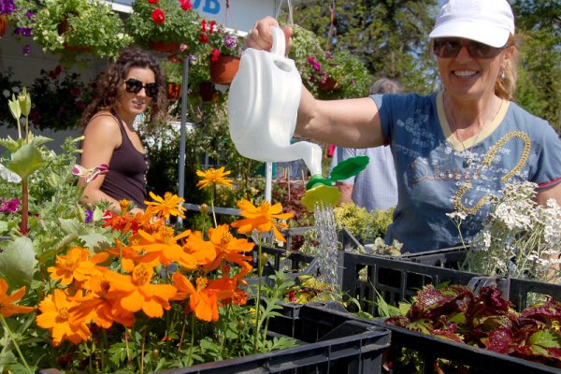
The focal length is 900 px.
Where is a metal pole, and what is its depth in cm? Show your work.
Pixel: (183, 131)
Edge pixels: (179, 222), (187, 56)
Span in the image = √((187 − 179)² + (222 − 56)²) = 166 px
Real span ≈ 88.0 cm
Depth = focal length × real span ÷ span in the image = 900 × 88.0 ÷ 166 = 477.1 cm
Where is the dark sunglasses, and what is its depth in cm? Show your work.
Pixel: (457, 45)
Edge pixels: (433, 46), (503, 49)
Span in the image = √((503 − 433)² + (49 − 46)²) = 70 px
Real span ≈ 16.3 cm
Depth = focal length × real span ÷ span in the image = 900 × 16.3 ÷ 70 = 209.6 cm
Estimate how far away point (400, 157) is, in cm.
219.6
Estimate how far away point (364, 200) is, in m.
3.654
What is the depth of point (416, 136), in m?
2.188
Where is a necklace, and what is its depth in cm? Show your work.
Pixel: (466, 151)
Edge pixels: (445, 105), (472, 161)
Span in the image = √((472 − 445)² + (161 − 105)²) = 62 px
Real span ≈ 14.6 cm
Depth = focal length × real span ÷ span in the image = 900 × 14.6 ÷ 62 = 211.9 cm
